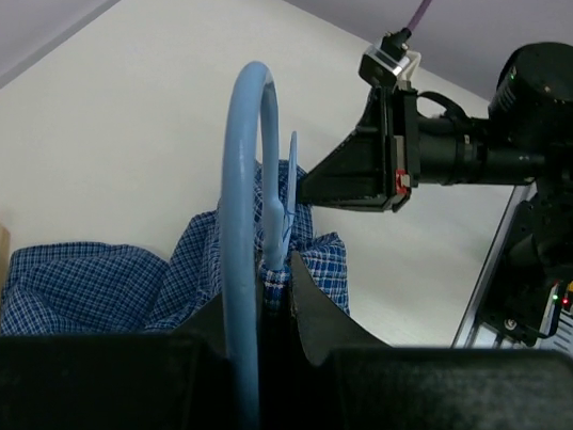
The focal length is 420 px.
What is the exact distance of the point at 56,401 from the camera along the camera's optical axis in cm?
3.1

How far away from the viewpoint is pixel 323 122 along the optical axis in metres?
0.625

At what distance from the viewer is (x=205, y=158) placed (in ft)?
1.874

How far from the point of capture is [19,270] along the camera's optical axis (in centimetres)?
45.6

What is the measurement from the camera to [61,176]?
0.533 m

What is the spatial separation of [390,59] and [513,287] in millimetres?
333

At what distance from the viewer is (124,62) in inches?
25.01

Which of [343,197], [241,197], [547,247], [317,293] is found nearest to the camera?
[241,197]

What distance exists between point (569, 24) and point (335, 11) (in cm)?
36.4

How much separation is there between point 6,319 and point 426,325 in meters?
0.456

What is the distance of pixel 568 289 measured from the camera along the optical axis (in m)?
0.543

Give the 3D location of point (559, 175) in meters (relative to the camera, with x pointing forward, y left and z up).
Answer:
(0.343, -0.222, 0.032)

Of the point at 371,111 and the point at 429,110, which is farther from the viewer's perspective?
the point at 429,110

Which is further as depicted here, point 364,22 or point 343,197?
point 364,22

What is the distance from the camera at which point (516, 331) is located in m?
0.503

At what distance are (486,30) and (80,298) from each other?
686mm

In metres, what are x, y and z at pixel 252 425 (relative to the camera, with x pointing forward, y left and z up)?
(0.064, 0.005, -0.032)

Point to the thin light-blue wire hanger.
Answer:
[242, 197]
